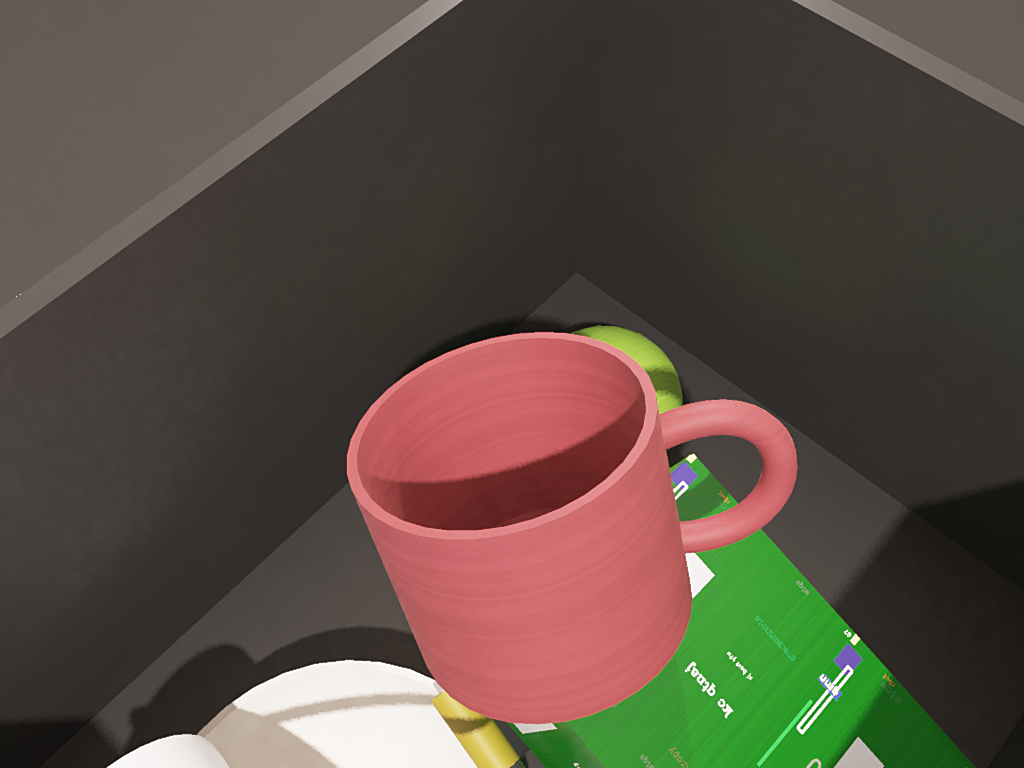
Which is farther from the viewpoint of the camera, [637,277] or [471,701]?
[637,277]

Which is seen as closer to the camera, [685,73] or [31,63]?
[685,73]

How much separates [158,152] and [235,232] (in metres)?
0.32

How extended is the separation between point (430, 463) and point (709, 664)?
0.12 m

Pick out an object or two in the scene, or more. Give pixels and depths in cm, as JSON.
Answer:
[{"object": "mug", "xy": [567, 570], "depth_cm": 27.0}]

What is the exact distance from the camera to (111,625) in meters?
0.41

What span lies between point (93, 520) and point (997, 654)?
36.6cm

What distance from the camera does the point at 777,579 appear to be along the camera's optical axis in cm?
37.0

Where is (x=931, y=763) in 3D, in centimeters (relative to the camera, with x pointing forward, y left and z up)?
(36.2, -14.4, -13.0)

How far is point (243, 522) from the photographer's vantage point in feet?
1.43

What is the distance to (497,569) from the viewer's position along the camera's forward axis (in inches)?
10.48

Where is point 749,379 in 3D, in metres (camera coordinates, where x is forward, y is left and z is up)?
(0.504, -0.113, 0.002)

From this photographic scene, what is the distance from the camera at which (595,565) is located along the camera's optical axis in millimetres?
273

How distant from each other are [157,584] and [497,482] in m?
0.15

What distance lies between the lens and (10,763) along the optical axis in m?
0.41

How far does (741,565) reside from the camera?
368 mm

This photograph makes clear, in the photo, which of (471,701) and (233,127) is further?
(233,127)

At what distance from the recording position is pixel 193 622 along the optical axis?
0.46 m
